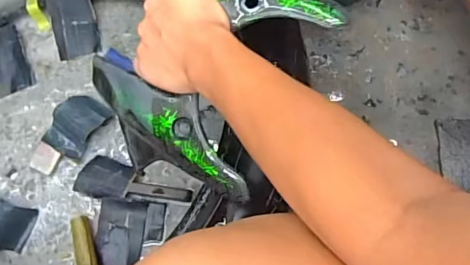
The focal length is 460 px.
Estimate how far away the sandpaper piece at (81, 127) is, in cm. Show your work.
Edge pixels: (95, 99), (55, 150)
Real span ≈ 10.2 cm
Apparent span = sqrt((95 - 55)^2 + (150 - 99)^2) = 65 px
Depth = focal length * real span / apparent span = 460 * 10.2 / 65 = 72.2 cm
